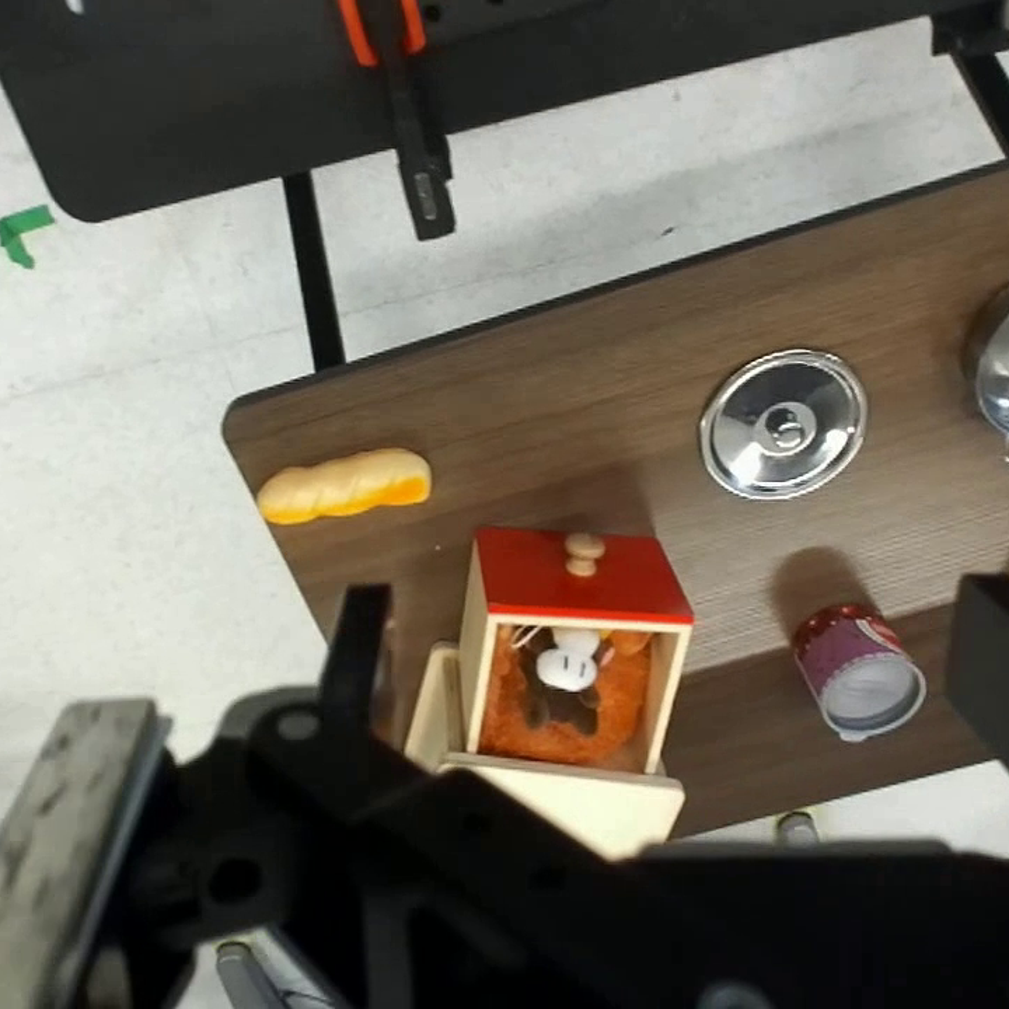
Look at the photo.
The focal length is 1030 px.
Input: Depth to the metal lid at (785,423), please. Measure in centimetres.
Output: 60.0 centimetres
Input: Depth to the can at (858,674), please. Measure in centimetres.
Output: 61.9 centimetres
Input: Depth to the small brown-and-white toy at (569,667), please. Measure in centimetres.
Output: 60.5 centimetres
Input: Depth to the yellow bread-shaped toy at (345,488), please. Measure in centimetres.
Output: 59.3 centimetres
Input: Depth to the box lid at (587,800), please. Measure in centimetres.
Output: 60.9 centimetres
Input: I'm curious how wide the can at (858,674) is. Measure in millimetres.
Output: 62 millimetres
